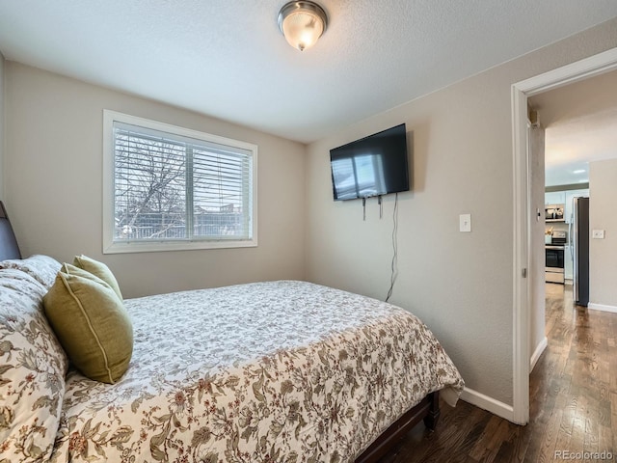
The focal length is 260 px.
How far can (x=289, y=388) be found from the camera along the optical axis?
3.38 ft

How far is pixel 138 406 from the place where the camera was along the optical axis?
79 cm

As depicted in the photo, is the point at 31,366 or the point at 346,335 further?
the point at 346,335

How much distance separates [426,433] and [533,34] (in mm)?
2481

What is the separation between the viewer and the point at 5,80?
5.89ft

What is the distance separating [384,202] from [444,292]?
972 millimetres

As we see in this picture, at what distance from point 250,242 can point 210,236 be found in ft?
1.45

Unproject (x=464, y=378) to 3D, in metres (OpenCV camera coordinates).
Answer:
(1.18, 1.12, 1.99)

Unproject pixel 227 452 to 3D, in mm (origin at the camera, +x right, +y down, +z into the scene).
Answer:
(-266, 723, 858)

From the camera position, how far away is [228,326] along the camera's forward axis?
1416mm

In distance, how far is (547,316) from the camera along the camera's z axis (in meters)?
3.77

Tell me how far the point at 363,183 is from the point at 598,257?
417 centimetres

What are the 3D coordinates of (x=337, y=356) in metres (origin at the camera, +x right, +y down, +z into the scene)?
(0.13, 0.57, 1.21)

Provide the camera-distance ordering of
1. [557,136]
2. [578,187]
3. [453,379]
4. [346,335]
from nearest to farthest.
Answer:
[346,335] → [453,379] → [557,136] → [578,187]

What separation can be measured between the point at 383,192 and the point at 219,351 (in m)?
1.93

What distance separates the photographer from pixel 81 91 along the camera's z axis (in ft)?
6.73

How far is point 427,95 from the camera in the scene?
7.25 ft

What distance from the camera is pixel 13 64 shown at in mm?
1822

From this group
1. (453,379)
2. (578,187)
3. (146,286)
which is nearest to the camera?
(453,379)

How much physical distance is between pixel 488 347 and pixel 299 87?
7.95 feet

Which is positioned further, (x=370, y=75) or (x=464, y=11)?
(x=370, y=75)

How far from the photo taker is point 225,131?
281 cm
